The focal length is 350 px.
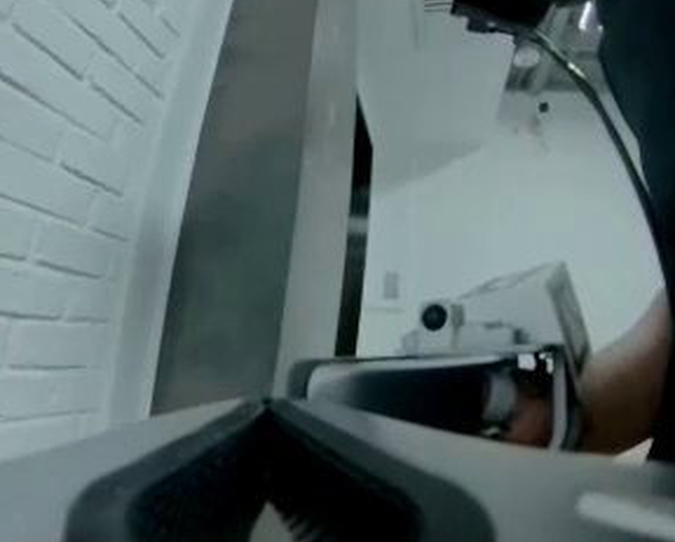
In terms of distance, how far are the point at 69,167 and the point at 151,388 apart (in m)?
0.352

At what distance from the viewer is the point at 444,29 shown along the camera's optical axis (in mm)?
1606

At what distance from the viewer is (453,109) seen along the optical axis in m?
2.332

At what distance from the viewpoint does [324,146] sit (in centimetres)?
60.8

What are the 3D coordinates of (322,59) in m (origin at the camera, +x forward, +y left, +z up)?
(0.572, 0.012, 0.375)

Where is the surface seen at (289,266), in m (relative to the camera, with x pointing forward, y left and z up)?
(0.483, 0.065, 0.006)

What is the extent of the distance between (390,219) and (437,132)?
85.8 centimetres

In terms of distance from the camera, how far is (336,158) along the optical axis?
691 millimetres

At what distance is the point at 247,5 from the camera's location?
0.581 meters

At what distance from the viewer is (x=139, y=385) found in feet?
1.561

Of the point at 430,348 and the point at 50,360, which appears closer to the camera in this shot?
the point at 430,348

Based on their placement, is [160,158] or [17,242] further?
[160,158]

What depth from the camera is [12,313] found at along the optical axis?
28.4 cm

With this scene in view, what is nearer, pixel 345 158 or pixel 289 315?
pixel 289 315

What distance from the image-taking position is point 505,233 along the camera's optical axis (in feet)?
9.928

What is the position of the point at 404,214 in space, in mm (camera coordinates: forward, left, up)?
(3186, -600, 491)

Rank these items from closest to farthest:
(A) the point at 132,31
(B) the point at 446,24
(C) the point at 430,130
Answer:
(A) the point at 132,31, (B) the point at 446,24, (C) the point at 430,130

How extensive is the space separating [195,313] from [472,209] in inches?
118.57

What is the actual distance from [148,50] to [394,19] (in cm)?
155.9

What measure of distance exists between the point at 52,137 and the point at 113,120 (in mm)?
106

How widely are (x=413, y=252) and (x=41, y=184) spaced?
3.006 metres

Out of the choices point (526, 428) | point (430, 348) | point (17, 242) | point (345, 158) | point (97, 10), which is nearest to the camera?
point (526, 428)

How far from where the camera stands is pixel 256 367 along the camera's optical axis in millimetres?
469
